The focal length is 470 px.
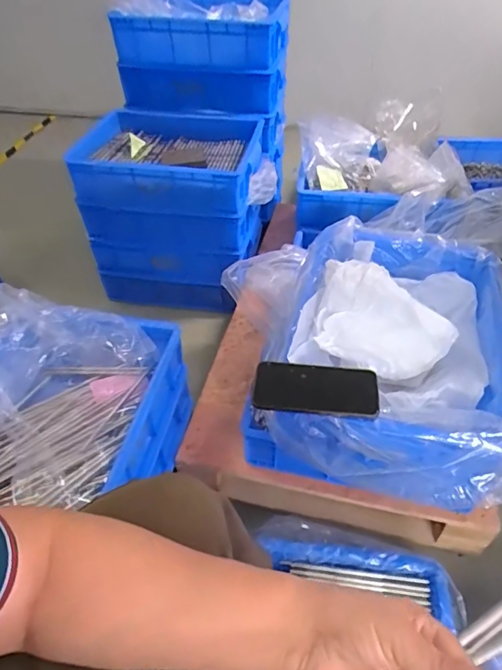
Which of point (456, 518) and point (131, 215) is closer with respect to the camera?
point (456, 518)

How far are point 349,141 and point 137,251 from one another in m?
0.580

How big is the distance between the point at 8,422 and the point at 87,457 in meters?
0.141

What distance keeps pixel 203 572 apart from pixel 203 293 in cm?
91.8

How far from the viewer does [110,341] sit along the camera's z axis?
0.788 meters

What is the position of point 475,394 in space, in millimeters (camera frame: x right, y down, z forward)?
(301, 80, 623)

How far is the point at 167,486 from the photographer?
0.452m

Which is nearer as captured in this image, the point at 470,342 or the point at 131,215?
the point at 470,342

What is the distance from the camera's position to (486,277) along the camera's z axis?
78.4 centimetres

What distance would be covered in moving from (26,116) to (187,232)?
5.813ft

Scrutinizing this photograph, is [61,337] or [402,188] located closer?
[61,337]

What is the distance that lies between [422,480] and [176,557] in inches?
14.31

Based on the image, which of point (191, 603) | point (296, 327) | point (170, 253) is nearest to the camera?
point (191, 603)

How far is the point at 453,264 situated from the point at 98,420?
657 mm

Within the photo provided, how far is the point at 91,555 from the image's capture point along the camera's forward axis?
0.348 metres

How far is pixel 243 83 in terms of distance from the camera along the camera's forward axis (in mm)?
1096

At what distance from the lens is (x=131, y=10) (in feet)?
3.528

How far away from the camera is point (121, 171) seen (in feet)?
3.350

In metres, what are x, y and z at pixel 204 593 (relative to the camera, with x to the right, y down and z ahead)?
(-0.032, 0.178, 0.328)

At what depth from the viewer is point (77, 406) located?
800 mm

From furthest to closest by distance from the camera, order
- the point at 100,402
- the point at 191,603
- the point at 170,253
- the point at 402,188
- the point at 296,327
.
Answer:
the point at 170,253
the point at 402,188
the point at 100,402
the point at 296,327
the point at 191,603

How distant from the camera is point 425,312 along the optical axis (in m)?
0.686

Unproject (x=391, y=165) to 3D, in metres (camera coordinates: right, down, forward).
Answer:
(0.335, -0.405, 1.098)
